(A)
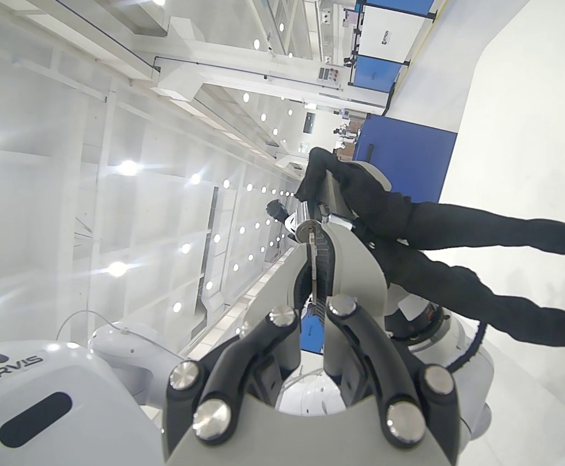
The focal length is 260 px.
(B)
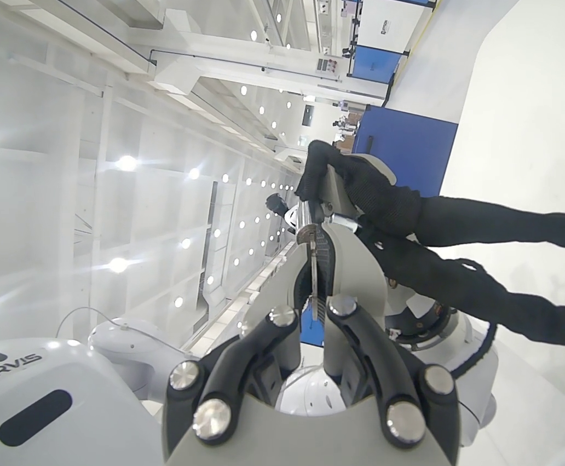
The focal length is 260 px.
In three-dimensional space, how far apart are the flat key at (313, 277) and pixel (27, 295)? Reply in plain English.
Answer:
The flat key at (313, 277) and pixel (27, 295) sit about 149.5 in from each other.
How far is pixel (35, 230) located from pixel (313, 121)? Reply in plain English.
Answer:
The segment joining pixel (35, 230) and pixel (313, 121) has a length of 188.7 in.
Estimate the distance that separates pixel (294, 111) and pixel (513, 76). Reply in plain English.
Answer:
The 3D distance between pixel (294, 111) and pixel (513, 76) comes to 217.9 in.
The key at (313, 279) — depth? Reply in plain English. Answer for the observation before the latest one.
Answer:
The distance between the lens and the key at (313, 279) is 4.5 in.
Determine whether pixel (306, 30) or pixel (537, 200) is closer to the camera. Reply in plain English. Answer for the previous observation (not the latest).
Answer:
Out of pixel (306, 30) and pixel (537, 200), closest to the camera is pixel (537, 200).
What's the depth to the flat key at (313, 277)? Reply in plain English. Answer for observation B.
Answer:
Relative to the camera, the flat key at (313, 277) sits at a depth of 4.5 in.
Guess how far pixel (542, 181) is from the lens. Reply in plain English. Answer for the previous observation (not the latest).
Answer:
Pixel (542, 181) is at a depth of 12.3 in.
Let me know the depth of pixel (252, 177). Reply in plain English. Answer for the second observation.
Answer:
From where the picture was taken, pixel (252, 177) is about 245.4 in away.
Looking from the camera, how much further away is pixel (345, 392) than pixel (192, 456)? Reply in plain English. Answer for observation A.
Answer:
Relative to pixel (192, 456), pixel (345, 392) is further back by 1.1 in.
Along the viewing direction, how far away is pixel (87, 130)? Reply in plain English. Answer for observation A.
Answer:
From the lens, pixel (87, 130) is about 116.1 in away.
